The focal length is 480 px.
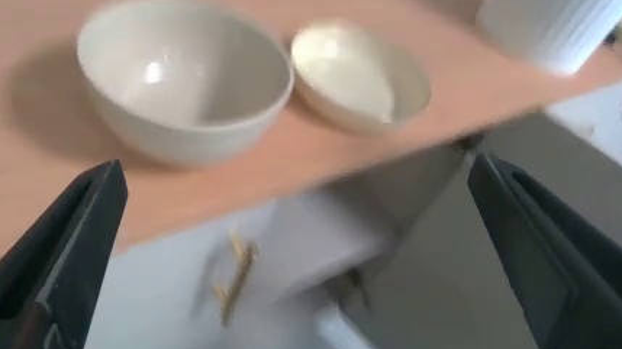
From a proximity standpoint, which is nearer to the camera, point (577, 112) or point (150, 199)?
point (150, 199)

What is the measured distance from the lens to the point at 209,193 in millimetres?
330

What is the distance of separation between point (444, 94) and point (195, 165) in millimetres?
281

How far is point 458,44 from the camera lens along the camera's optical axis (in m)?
0.580

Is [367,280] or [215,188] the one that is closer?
[215,188]

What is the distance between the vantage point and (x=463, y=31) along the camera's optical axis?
0.606 meters

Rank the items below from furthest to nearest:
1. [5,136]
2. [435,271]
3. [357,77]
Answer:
1. [435,271]
2. [357,77]
3. [5,136]

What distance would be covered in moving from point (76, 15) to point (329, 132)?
0.256 meters

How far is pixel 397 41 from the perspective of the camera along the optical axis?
1.777 ft

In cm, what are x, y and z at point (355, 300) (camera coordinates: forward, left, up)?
(105.6, -9.7, -28.0)

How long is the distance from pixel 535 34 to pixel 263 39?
362 mm

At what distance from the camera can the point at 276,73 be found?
368 mm

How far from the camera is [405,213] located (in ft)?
2.843

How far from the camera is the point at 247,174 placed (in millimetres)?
350

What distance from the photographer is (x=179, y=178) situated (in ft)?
1.078

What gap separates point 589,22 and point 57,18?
0.556 m

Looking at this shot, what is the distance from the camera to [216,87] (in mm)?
397

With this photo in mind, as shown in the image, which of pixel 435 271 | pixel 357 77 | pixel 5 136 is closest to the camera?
pixel 5 136

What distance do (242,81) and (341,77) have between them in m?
0.126

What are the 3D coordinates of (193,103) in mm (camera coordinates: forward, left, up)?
(390, 99, 59)

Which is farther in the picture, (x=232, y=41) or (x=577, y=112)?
(x=577, y=112)

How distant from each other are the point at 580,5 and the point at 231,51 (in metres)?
0.397

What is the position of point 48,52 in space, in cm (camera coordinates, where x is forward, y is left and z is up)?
(37.6, 21.8, 10.2)
